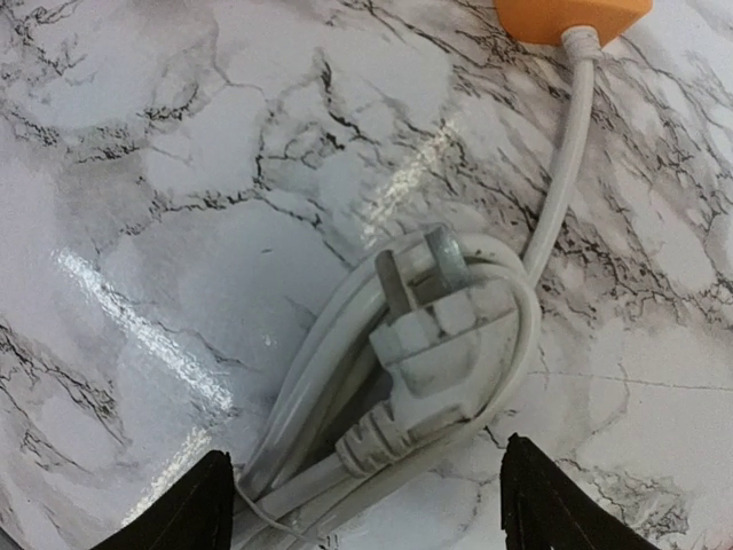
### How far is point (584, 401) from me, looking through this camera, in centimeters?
12.1cm, roughly.

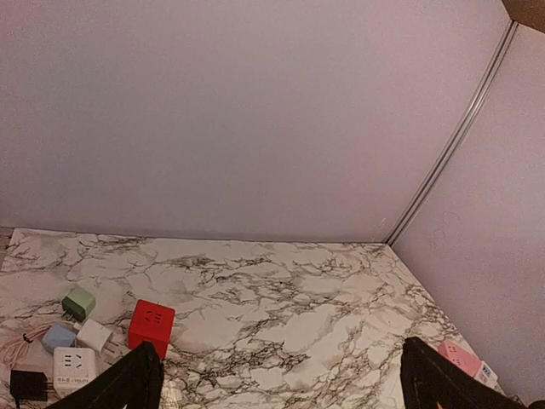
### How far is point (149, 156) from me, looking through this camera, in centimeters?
48.9cm, roughly.

